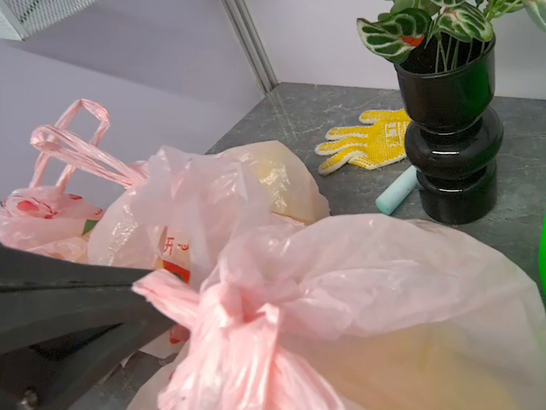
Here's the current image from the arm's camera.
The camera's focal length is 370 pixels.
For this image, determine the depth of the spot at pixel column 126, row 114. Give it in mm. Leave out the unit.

735

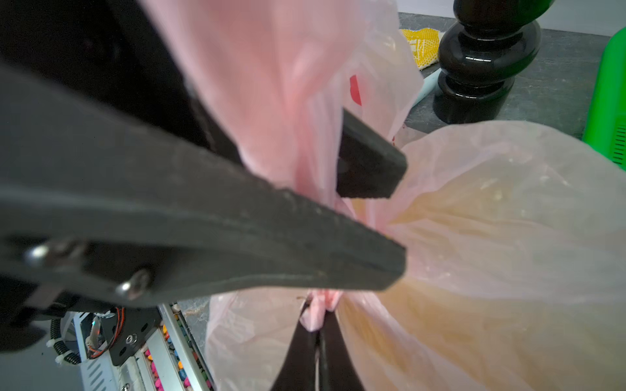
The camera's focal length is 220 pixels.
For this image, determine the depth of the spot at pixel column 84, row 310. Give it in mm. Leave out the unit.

296

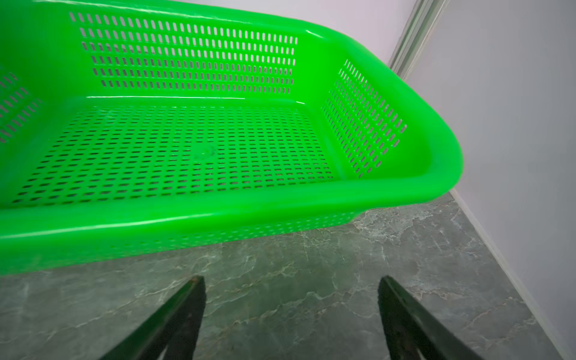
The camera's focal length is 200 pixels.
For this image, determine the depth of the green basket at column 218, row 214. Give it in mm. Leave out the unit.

83

